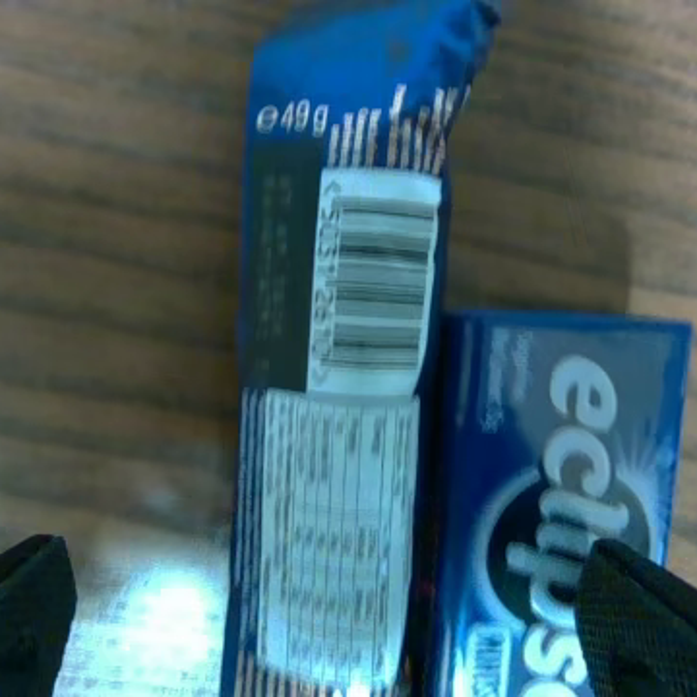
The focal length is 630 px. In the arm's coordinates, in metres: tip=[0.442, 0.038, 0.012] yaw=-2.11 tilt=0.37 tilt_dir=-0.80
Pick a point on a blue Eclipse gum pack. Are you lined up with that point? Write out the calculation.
Blue Eclipse gum pack: at (562, 405)
Where the gripper would land: (313, 571)
Gap right in the picture ≈ 0.036 m
Gap up in the picture ≈ 0.025 m
Picture right, in the arm's axes = (cos(yaw), sin(yaw)) = (cos(-2.11), sin(-2.11)) = (-0.513, -0.858)
Picture up, in the arm's axes = (-sin(yaw), cos(yaw)) = (0.858, -0.513)
Move = gap right * picture right + gap up * picture up = 0.036 * (-0.513, -0.858) + 0.025 * (0.858, -0.513) = (0.003, -0.044) m
New position = tip + move = (0.442, 0.038) + (0.003, -0.044) = (0.445, -0.006) m
Distance to move = sqrt(0.003^2 + (-0.044)^2) = 0.044 m
Lined up (within 0.02 m)? 0.044 >= 0.02, so no
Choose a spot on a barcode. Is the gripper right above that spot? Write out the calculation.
Barcode: at (378, 204)
Where the gripper would land: (313, 571)
Gap right in the picture ≈ 0.008 m
Gap up in the picture ≈ 0.053 m
Picture right, in the arm's axes = (cos(yaw), sin(yaw)) = (cos(-2.11), sin(-2.11)) = (-0.513, -0.858)
Picture up, in the arm's axes = (-sin(yaw), cos(yaw)) = (0.858, -0.513)
Move = gap right * picture right + gap up * picture up = 0.008 * (-0.513, -0.858) + 0.053 * (0.858, -0.513) = (0.041, -0.034) m
New position = tip + move = (0.442, 0.038) + (0.041, -0.034) = (0.483, 0.004) m
Distance to move = sqrt(0.041^2 + (-0.034)^2) = 0.053 m
Lined up (within 0.02 m)? 0.053 >= 0.02, so no
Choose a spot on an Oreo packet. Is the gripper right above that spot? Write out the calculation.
Oreo packet: at (364, 68)
Where the gripper would land: (313, 571)
Gap right in the picture ≈ 0.007 m
Gap up in the picture ≈ 0.073 m
Picture right, in the arm's axes = (cos(yaw), sin(yaw)) = (cos(-2.11), sin(-2.11)) = (-0.513, -0.858)
Picture up, in the arm's axes = (-sin(yaw), cos(yaw)) = (0.858, -0.513)
Move = gap right * picture right + gap up * picture up = 0.007 * (-0.513, -0.858) + 0.073 * (0.858, -0.513) = (0.059, -0.043) m
New position = tip + move = (0.442, 0.038) + (0.059, -0.043) = (0.501, -0.005) m
Distance to move = sqrt(0.059^2 + (-0.043)^2) = 0.073 m
Lined up (within 0.02 m)? 0.073 >= 0.02, so no
